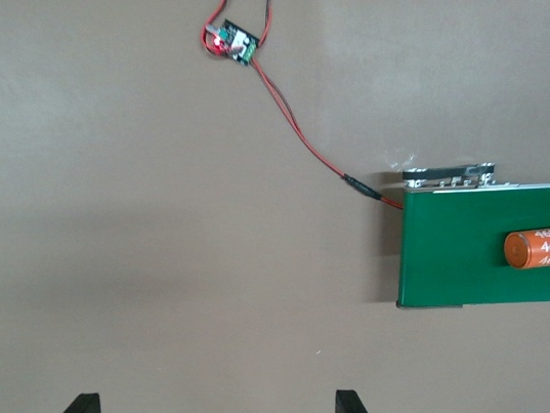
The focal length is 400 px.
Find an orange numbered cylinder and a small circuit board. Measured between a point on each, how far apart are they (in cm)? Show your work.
Orange numbered cylinder: pixel (537, 248), depth ≈ 45.3 cm
Small circuit board: pixel (237, 43), depth ≈ 48.4 cm
Gap across the image ≈ 42.8 cm
Depth gap = 48.4 - 45.3 = 3.1 cm
Distance = sqrt(gap across the image^2 + depth gap^2) = sqrt(42.8^2 + 3.1^2) = 42.9 cm
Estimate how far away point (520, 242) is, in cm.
46.3
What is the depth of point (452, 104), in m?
0.509
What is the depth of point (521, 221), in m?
0.480
